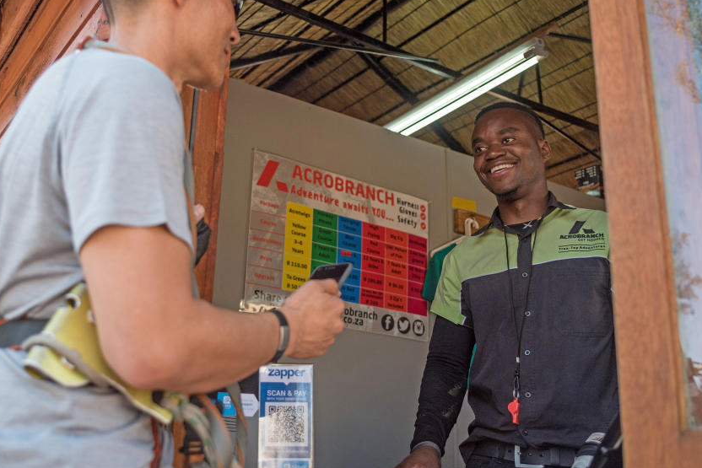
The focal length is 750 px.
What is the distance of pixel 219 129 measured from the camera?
1.86 meters

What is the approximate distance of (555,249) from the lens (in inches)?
91.5

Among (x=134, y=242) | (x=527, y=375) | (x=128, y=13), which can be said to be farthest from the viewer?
(x=527, y=375)

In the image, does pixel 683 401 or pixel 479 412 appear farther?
pixel 479 412

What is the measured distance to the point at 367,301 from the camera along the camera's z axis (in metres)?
3.09

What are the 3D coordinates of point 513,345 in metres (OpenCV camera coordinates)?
(0.48, 0.33, 2.23)

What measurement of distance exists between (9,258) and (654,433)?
0.86m

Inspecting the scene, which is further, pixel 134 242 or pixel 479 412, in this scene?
pixel 479 412

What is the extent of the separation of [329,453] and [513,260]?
1.07 metres

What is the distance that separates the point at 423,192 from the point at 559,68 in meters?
2.60

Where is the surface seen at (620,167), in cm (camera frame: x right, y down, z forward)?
(38, -9, 107)

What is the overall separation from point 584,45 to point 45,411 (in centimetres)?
501

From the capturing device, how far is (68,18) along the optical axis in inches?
101

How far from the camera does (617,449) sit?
46.3 inches

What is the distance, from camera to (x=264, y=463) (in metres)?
1.75

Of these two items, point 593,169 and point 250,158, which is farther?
point 593,169

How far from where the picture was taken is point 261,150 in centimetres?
290

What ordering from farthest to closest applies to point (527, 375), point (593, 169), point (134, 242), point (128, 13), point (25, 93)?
point (593, 169)
point (25, 93)
point (527, 375)
point (128, 13)
point (134, 242)

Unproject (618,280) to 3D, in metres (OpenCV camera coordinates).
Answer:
(0.37, 0.06, 1.04)

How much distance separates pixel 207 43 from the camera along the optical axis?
3.91 feet

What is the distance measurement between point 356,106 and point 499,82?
2.22 meters

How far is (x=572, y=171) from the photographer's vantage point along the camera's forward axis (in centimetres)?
658

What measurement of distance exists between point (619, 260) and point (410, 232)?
90.3 inches
